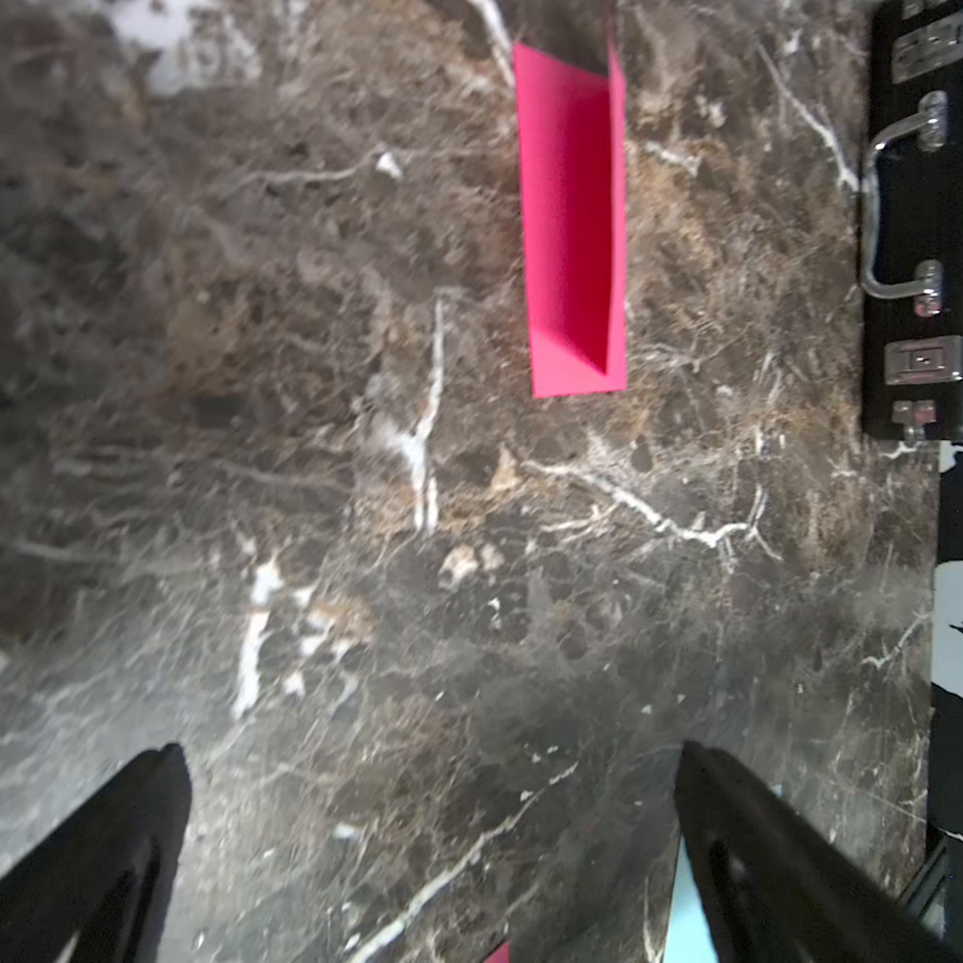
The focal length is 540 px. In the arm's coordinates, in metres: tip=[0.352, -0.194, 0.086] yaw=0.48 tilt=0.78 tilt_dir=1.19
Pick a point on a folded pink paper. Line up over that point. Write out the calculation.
Folded pink paper: at (574, 225)
Spot straight below the gripper: (289, 664)
Error right in the picture: about 0.113 m
Error up in the picture: about 0.139 m
Picture right, in the arm's axes = (cos(yaw), sin(yaw)) = (cos(0.48), sin(0.48)) = (0.887, 0.462)
Picture up, in the arm's axes = (-sin(yaw), cos(yaw)) = (-0.462, 0.887)
Move = error right * picture right + error up * picture up = 0.113 * (0.887, 0.462) + 0.139 * (-0.462, 0.887) = (0.036, 0.175) m
Goal = tip + move = (0.352, -0.194) + (0.036, 0.175) = (0.388, -0.019) m
Length of the move = sqrt(0.036^2 + 0.175^2) = 0.179 m
Lined up to begin with (within 0.02 m)? 0.179 >= 0.02, so no
